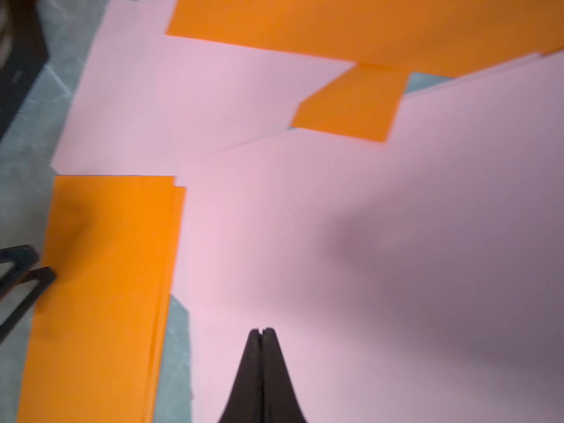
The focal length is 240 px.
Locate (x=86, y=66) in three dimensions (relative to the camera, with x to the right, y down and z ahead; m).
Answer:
(-0.249, -0.172, 0.276)

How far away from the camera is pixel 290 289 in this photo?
15.1cm

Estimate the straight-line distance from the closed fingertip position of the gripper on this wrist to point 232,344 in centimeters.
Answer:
8.0

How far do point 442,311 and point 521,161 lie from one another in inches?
2.90

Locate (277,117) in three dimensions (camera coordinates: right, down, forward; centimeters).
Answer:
(-0.4, -6.2, 16.6)

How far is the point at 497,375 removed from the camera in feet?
0.372

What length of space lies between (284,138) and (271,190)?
0.035 metres

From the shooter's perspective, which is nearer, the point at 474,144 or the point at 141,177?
the point at 474,144

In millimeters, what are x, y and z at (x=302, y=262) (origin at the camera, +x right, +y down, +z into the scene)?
(12, 29, 150)

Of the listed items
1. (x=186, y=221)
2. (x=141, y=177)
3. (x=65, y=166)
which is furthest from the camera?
(x=65, y=166)

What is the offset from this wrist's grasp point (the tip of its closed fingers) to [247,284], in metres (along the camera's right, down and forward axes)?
(-0.016, -0.002, 0.066)

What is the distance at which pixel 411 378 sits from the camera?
124 millimetres

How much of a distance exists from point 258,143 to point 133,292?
167 millimetres

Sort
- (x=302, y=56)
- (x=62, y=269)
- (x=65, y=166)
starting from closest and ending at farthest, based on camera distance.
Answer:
(x=302, y=56), (x=62, y=269), (x=65, y=166)

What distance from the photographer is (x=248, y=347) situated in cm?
8.2

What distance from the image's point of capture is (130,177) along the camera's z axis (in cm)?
22.1

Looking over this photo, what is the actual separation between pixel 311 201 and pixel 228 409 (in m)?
0.110

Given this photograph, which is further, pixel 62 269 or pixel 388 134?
pixel 62 269

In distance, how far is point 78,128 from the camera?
26.9cm

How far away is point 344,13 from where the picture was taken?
156 mm

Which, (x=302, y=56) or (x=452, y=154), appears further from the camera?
(x=302, y=56)

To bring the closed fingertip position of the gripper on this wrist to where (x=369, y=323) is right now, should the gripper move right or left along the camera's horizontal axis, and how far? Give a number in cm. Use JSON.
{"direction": "right", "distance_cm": 5.4}

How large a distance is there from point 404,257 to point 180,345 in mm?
168

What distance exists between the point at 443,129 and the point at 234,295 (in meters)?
0.155

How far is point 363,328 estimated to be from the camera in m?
0.134

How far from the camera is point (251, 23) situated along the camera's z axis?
0.603 ft

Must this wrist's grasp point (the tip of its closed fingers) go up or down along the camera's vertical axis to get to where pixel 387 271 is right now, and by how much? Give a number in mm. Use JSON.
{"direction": "up", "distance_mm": 19}
